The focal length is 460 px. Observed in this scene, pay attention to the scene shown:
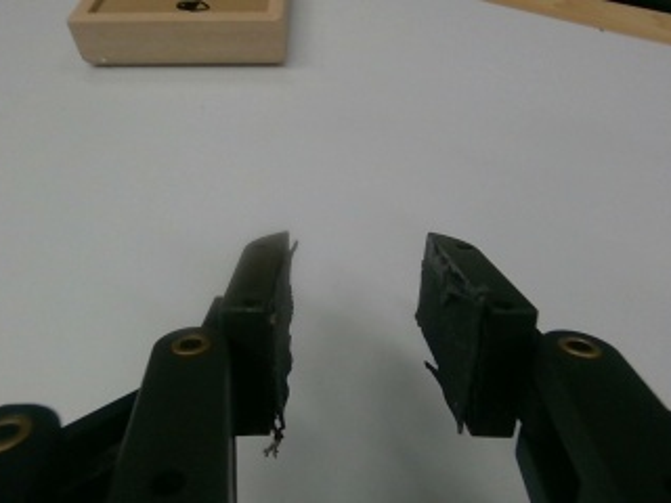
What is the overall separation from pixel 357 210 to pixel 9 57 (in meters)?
0.25

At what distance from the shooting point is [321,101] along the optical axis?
9.91 inches

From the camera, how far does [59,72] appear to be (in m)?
0.27

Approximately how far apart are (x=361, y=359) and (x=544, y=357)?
97 mm

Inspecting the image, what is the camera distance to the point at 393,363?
0.16m

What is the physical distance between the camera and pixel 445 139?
236 millimetres

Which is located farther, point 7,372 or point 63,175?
point 63,175

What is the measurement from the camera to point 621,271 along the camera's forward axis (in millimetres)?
189

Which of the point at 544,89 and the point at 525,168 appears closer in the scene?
the point at 525,168

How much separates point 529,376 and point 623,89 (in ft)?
0.86

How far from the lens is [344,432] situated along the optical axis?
14.5cm

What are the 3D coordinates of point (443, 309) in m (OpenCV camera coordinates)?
(0.021, 0.011, 0.090)

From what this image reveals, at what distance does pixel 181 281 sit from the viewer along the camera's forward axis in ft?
0.58

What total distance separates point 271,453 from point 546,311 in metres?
0.11

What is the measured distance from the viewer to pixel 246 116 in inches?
9.54

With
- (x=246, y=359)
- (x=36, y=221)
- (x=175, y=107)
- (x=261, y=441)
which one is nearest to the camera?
(x=246, y=359)

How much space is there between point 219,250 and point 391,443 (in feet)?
0.33

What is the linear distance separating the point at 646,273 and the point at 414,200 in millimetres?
97

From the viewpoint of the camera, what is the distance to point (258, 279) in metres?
0.08

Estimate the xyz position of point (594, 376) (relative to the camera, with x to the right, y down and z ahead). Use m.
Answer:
(0.036, 0.017, 0.064)

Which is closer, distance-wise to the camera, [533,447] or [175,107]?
[533,447]

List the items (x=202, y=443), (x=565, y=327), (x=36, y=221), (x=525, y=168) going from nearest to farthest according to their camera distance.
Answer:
(x=202, y=443), (x=565, y=327), (x=36, y=221), (x=525, y=168)

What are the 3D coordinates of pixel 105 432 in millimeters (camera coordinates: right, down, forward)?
(-33, 26, 63)
